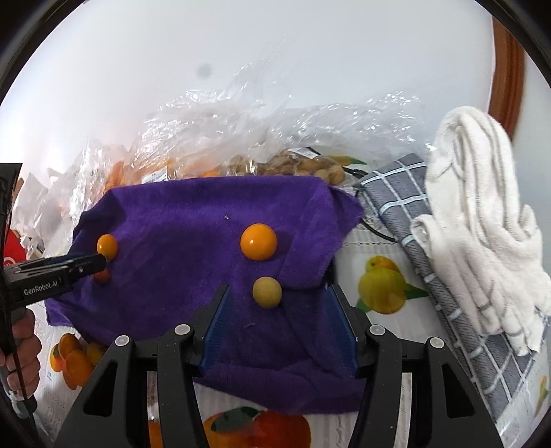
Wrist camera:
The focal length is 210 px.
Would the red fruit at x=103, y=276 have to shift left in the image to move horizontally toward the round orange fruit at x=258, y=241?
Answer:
no
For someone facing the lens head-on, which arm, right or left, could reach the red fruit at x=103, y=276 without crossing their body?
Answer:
right
